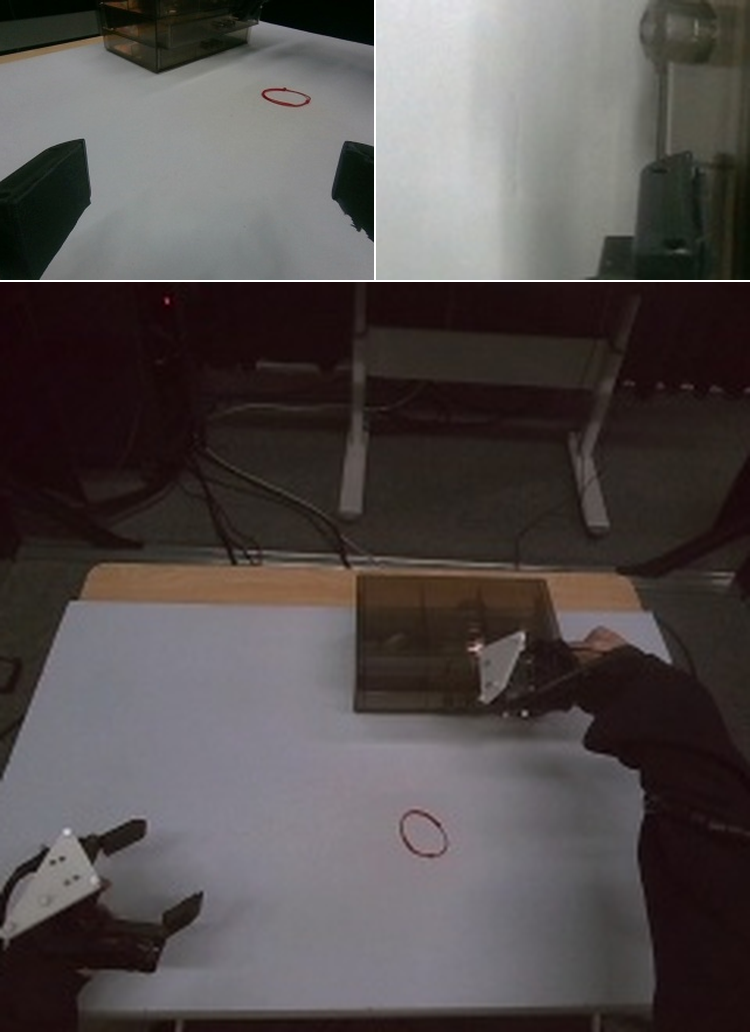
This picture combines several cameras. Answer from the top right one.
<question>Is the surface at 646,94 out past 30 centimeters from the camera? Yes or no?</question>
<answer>No.</answer>
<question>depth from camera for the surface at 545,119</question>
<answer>Around 15.2 centimeters.</answer>
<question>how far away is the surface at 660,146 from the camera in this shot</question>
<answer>Around 15.9 centimeters.</answer>
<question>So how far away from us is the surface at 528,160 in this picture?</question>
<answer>Around 15.1 centimeters.</answer>
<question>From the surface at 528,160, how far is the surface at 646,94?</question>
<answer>Around 3.6 centimeters.</answer>
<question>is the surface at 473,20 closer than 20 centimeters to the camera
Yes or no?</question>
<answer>Yes.</answer>
